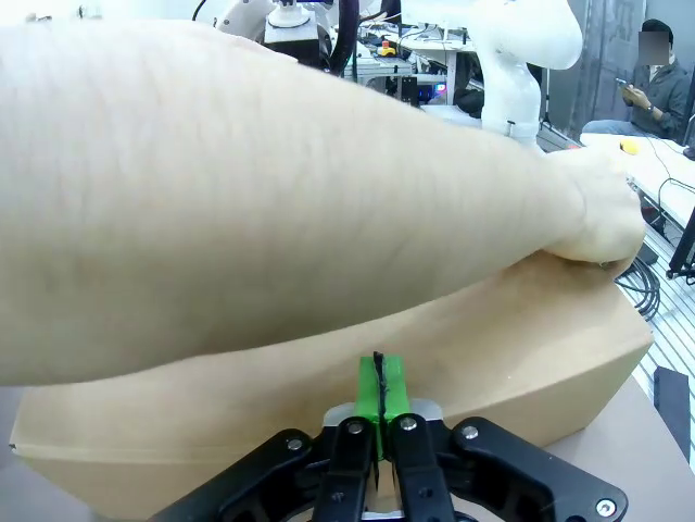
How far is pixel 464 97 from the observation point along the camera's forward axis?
2.123m

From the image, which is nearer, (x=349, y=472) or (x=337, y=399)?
(x=349, y=472)

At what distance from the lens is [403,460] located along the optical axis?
8.5cm

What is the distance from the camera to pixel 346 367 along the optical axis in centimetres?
17.5

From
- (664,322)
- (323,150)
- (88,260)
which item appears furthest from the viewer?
(664,322)

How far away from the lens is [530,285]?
0.210m

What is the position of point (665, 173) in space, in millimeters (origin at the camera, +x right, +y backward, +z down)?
(841, -759, -235)

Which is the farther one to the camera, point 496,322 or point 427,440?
point 496,322

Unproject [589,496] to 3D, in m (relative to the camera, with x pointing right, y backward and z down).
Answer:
(0.055, -0.064, 0.052)

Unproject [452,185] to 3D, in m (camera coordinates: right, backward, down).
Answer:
(0.033, -0.116, -0.024)

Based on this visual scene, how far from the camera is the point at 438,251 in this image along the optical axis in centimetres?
11.7

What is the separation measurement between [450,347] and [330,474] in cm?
11.4

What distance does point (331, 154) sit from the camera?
9.2 cm

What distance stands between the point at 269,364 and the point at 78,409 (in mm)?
100

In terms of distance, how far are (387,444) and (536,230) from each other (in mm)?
105

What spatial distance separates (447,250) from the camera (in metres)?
0.119

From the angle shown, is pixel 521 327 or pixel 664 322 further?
pixel 664 322

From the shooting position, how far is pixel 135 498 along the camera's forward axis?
16.4cm

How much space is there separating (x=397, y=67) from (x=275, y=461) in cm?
216.7

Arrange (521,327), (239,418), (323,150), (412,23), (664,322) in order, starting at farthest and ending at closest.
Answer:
(412,23)
(664,322)
(521,327)
(239,418)
(323,150)

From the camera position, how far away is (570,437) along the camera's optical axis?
0.771ft

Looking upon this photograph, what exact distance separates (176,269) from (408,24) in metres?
2.428

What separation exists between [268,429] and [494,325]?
12.0 cm
